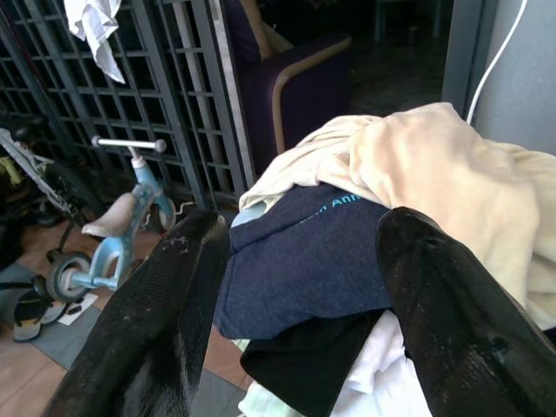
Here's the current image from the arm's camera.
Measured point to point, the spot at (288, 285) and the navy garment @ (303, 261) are 0.021 metres apart.
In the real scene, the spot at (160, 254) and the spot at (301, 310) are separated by 0.196 metres, point to point.
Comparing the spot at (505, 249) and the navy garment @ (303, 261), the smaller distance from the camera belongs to the spot at (505, 249).
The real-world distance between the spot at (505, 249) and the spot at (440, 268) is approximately 0.156 metres.
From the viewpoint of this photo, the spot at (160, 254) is 0.072 metres away.
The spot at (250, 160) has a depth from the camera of 1.371 metres.
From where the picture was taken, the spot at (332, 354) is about 0.243 metres away.
